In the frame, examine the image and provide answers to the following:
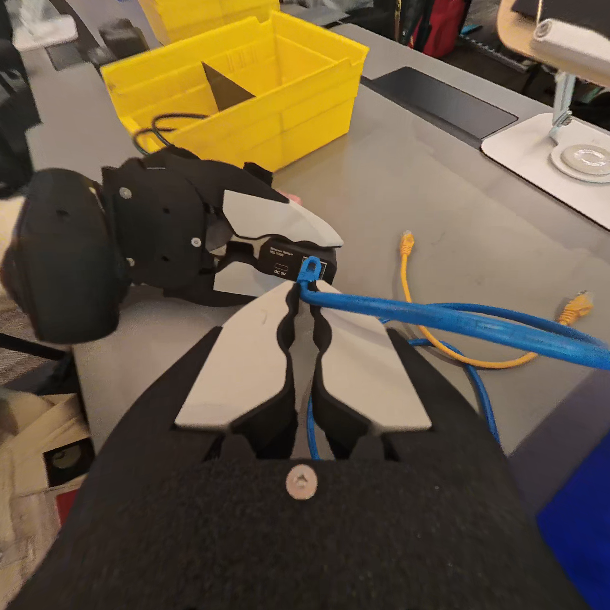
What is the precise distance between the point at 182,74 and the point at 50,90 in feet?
1.487

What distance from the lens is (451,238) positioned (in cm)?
30.6

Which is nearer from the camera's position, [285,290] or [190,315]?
[285,290]

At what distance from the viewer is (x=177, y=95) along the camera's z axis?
1.292 feet

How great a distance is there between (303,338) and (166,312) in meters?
0.153

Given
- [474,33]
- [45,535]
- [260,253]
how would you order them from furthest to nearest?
[474,33] > [45,535] > [260,253]

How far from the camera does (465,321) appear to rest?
0.067m

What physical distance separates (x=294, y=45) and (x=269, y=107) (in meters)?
0.211

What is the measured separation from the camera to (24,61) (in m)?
0.677

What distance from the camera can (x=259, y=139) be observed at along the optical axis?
0.321m

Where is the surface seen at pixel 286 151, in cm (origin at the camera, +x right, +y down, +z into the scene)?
(-2.6, -21.7, 36.2)

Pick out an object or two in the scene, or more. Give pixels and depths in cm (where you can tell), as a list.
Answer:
- yellow cord (407, 283)
- desk (412, 185): 35.2 cm
- blue cord (429, 310)

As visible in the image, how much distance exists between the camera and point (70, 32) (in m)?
0.756

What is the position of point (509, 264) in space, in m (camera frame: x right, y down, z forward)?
(0.227, -0.045, 0.284)

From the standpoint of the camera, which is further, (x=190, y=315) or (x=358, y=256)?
(x=358, y=256)

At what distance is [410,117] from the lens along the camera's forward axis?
0.431 metres

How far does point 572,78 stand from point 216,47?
0.473m

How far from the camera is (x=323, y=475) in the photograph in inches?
1.98
